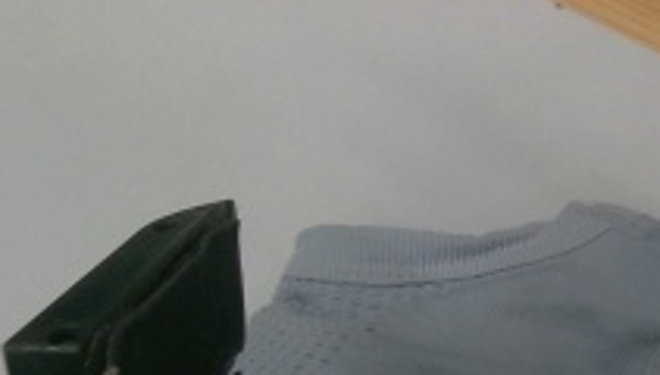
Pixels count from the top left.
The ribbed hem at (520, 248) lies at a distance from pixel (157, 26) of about 0.19 metres.
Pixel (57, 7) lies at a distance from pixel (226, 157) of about 0.13 metres.
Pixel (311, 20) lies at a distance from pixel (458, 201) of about 0.11 metres.
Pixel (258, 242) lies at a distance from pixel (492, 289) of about 0.08 metres.
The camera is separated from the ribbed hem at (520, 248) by 0.20 metres.
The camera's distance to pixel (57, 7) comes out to 0.33 metres.
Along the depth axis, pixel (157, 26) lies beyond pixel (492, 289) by 0.12 metres.
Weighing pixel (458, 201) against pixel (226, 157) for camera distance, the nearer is pixel (458, 201).
